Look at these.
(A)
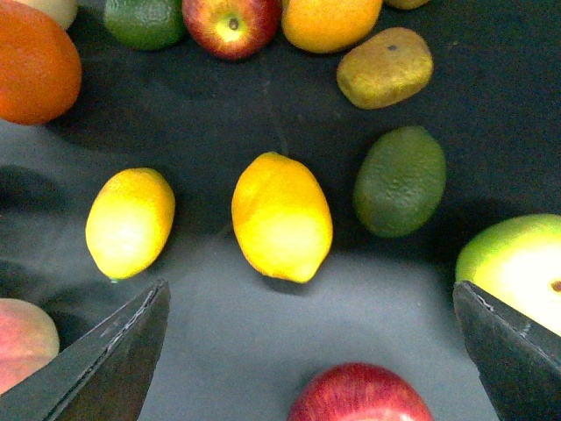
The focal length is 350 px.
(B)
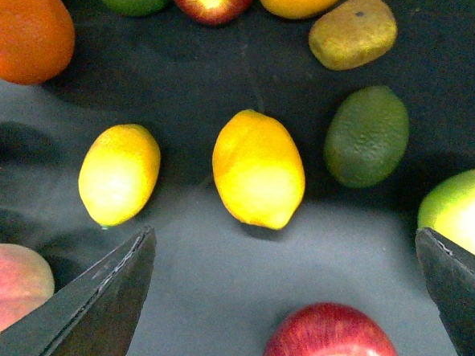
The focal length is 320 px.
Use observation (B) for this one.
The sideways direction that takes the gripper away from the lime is left.
